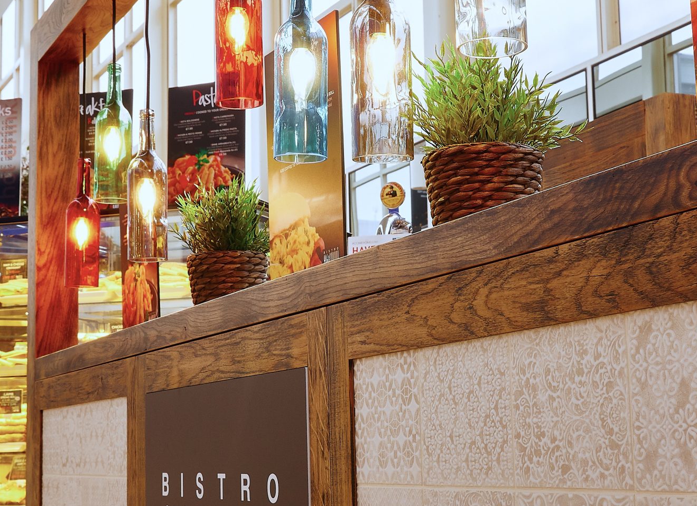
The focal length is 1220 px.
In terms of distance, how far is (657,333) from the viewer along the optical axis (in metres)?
1.08

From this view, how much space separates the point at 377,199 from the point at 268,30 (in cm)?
189

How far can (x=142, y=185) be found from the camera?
2724mm

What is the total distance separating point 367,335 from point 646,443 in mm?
567

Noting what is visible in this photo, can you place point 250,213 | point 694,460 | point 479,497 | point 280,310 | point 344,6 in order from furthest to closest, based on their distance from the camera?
point 344,6, point 250,213, point 280,310, point 479,497, point 694,460

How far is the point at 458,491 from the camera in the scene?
1393 millimetres

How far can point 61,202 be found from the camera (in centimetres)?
336

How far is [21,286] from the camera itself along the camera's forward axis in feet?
16.8

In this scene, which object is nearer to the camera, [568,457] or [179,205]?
[568,457]

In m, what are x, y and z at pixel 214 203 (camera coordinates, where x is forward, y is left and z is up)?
(2.57, 0.28, 0.10)

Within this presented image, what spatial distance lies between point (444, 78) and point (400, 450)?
50 centimetres

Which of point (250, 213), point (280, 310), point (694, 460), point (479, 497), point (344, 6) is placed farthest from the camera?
point (344, 6)

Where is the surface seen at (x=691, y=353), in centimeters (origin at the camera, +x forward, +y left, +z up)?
(104, -30, -9)

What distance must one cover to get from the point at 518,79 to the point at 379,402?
479mm

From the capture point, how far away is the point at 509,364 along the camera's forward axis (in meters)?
1.30

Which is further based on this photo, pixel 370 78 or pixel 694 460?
pixel 370 78

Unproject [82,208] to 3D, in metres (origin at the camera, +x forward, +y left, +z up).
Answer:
(3.20, 0.68, 0.11)

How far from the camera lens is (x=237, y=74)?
242 cm

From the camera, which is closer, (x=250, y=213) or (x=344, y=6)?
(x=250, y=213)

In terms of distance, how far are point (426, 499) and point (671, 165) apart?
0.58 m

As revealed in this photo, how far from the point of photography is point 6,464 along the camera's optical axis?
506 centimetres

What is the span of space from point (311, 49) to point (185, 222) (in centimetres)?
66

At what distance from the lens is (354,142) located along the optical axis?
2.04m
